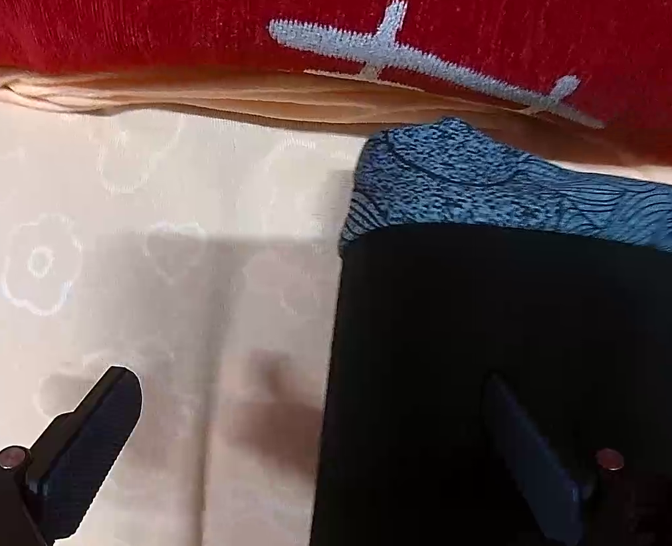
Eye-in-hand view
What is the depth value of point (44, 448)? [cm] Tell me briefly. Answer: The distance from the camera to point (44, 448) is 7.0 centimetres.
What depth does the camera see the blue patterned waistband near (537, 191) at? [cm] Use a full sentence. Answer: Relative to the camera, the blue patterned waistband near (537, 191) sits at a depth of 14.4 centimetres.
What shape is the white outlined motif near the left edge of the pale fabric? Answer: It is shaped like a flower with rounded petals and a small ring at its centre.
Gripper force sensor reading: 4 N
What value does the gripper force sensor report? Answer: 4 N
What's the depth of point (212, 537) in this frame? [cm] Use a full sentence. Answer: In this image, the depth of point (212, 537) is roughly 15.0 centimetres.
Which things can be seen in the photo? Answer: The photo shows a black fabric item with a blue patterned band, a pale patterned cloth, a folded peach-coloured cloth, a red textile with light grey markings, and two dark gripper fingers.
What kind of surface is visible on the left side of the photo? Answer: It is a pale cream fabric surface with faint flower and heart outlines.
